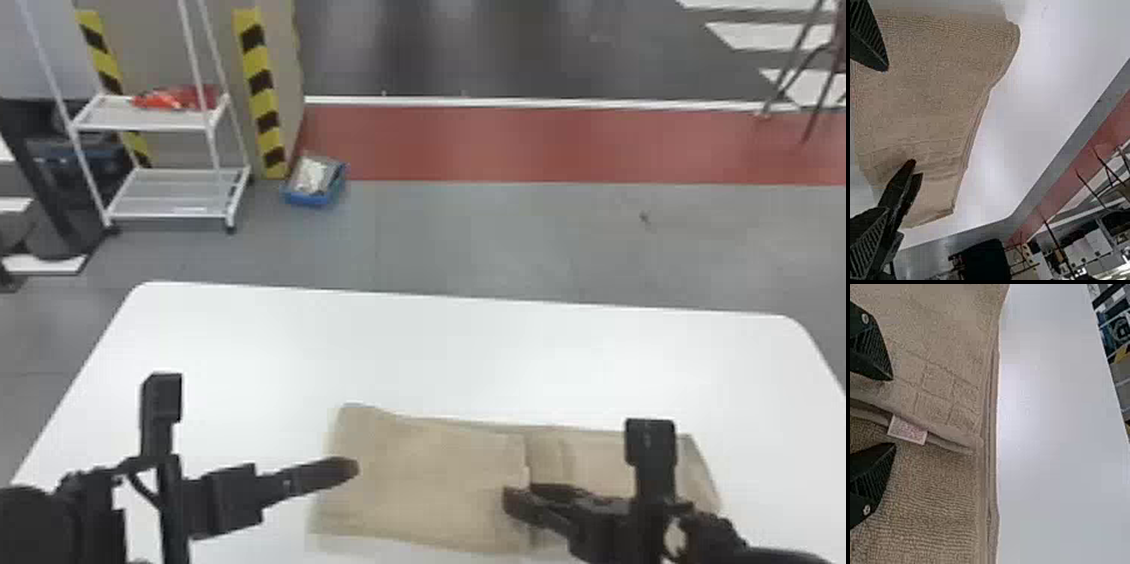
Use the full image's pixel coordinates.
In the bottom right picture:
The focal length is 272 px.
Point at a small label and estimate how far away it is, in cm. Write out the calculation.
Location: (908, 432)
Edges: (889, 424), (927, 437)
Apparent size = sqrt((927 - 889)**2 + (437 - 424)**2) = 40 px
Actual size ~ 3.0 cm
Depth = focal length * actual size / apparent size = 272 * 3.0 / 40 = 20.4 cm
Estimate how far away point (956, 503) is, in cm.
20.9
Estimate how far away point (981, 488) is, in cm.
22.5
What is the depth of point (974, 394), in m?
0.26
